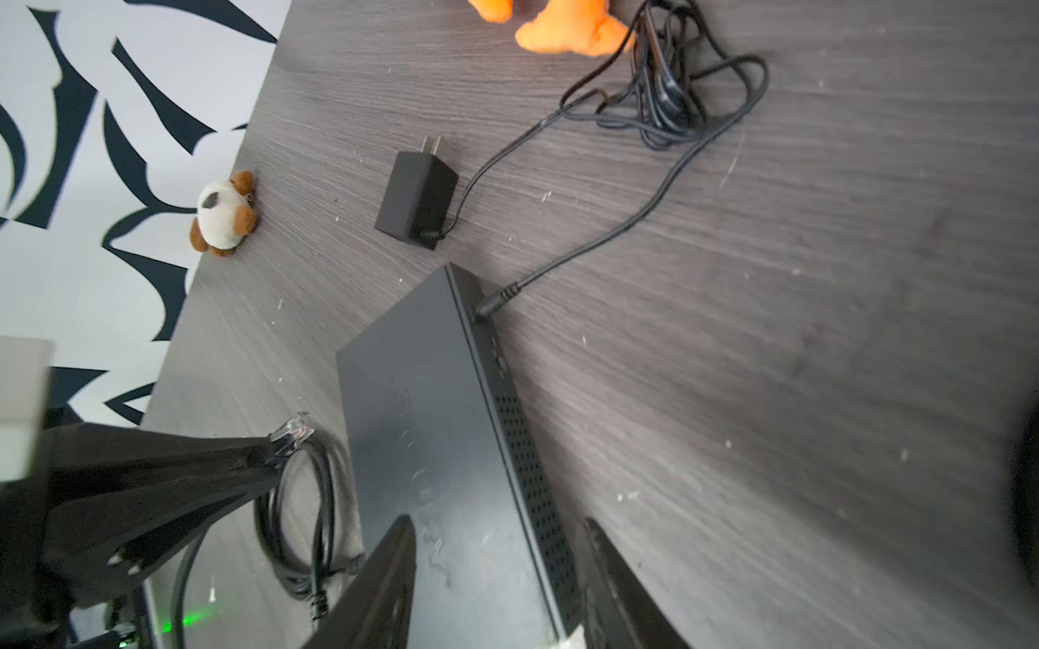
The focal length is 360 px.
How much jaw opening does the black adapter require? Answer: 4.0 centimetres
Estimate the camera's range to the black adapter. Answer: 21.6 centimetres
